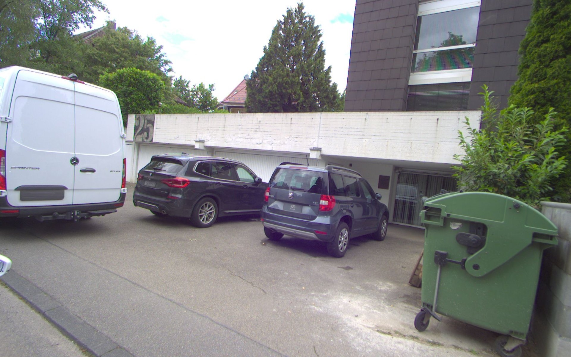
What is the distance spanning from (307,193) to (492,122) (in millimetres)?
3005

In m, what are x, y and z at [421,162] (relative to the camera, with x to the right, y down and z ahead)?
(3.76, -0.63, 8.16)

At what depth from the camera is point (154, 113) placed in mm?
14689

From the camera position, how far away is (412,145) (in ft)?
26.6

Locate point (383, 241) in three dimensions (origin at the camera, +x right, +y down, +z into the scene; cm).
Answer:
(249, 137, 759)

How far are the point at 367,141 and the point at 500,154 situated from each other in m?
4.72

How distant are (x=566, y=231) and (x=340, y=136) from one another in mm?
6893

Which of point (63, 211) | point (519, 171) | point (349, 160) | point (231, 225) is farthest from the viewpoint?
point (349, 160)

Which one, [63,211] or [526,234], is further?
[63,211]

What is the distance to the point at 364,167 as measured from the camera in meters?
11.1

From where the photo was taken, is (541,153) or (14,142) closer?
(541,153)

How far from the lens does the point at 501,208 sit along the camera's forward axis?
2.58 m

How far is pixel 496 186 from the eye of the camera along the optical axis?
3884 mm

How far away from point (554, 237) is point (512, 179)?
5.38 feet

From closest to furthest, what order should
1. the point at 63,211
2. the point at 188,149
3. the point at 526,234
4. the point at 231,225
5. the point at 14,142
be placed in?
the point at 526,234, the point at 14,142, the point at 63,211, the point at 231,225, the point at 188,149

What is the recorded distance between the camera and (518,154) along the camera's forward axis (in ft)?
12.6

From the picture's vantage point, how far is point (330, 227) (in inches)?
205

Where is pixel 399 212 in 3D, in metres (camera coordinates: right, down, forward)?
(4.25, 0.96, 11.07)

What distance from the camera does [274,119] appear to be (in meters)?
10.5

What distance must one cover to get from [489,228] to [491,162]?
1.78m

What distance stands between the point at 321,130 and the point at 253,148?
2808 mm

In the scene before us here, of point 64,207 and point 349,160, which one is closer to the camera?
point 64,207

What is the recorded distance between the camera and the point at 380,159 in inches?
336
